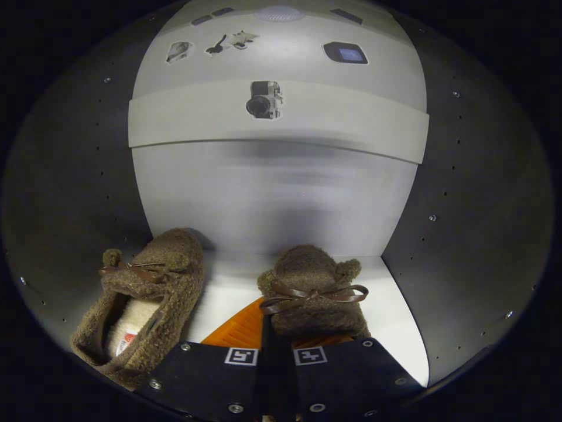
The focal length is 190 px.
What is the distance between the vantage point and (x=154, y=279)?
0.349 ft

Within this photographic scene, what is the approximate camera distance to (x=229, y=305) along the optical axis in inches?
6.62

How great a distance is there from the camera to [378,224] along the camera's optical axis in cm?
21.3

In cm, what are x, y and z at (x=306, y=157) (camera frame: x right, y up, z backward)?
(2.4, 5.7, -17.4)

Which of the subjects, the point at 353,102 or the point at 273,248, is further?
the point at 273,248

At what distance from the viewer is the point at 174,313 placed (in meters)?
0.100

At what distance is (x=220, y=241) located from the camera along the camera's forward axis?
0.227 m

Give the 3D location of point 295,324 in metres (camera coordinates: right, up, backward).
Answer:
(0.009, -0.070, -0.087)

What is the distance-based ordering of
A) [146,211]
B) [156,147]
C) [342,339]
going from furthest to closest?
1. [146,211]
2. [156,147]
3. [342,339]

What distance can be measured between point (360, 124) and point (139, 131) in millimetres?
230

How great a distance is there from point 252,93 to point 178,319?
0.732 feet

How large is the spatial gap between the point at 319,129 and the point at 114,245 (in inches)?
10.05

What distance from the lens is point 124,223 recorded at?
0.559 ft

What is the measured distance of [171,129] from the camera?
15.5 centimetres

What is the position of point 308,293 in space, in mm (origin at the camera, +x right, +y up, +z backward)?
(18, -60, -111)

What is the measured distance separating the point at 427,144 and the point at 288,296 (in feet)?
0.715

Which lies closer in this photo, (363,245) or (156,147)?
(156,147)

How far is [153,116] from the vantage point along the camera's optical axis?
145 millimetres

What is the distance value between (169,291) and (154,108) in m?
0.201

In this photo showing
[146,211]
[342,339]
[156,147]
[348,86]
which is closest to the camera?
[342,339]

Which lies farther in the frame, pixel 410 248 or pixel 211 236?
pixel 211 236

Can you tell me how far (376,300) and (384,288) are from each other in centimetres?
2.7

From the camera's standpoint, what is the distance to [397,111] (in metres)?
0.143
